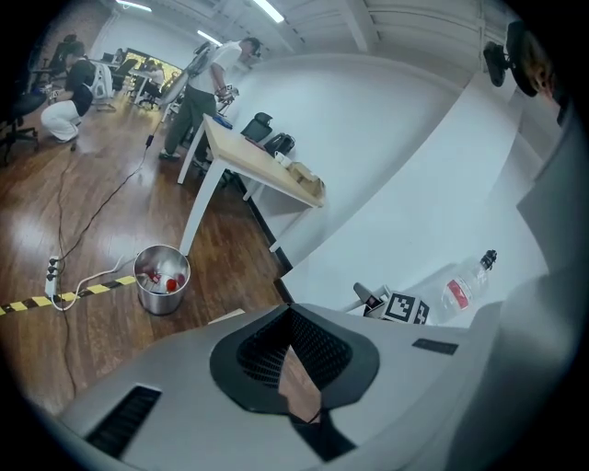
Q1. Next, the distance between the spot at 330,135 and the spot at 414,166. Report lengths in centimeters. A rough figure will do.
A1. 91 centimetres

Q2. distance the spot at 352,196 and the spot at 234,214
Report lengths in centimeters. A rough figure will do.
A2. 126 centimetres

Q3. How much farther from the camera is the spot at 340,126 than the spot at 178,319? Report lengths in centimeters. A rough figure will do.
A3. 65 centimetres

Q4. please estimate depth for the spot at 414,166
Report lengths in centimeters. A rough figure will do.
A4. 66 centimetres

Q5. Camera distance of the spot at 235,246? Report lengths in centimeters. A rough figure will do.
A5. 121 centimetres

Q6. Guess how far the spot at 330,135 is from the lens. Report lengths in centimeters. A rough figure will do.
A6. 125 centimetres

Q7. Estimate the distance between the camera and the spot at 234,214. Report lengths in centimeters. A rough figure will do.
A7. 153 centimetres

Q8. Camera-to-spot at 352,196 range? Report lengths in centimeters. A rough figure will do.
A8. 111 centimetres

